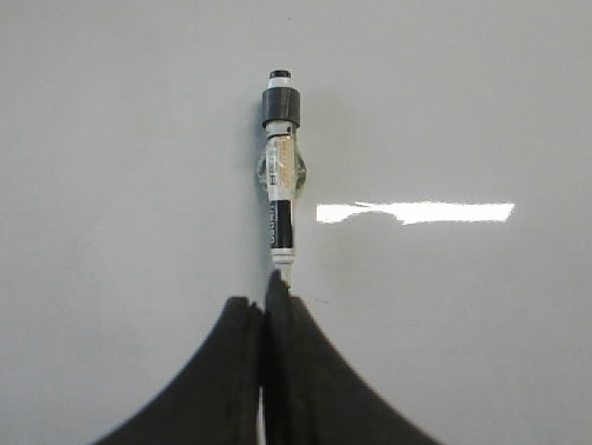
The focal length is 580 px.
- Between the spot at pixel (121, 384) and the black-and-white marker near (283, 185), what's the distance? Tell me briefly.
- Approximately 157 mm.
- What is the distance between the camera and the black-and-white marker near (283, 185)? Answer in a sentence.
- I'd say 339 mm.
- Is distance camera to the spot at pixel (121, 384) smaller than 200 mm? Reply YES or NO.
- NO
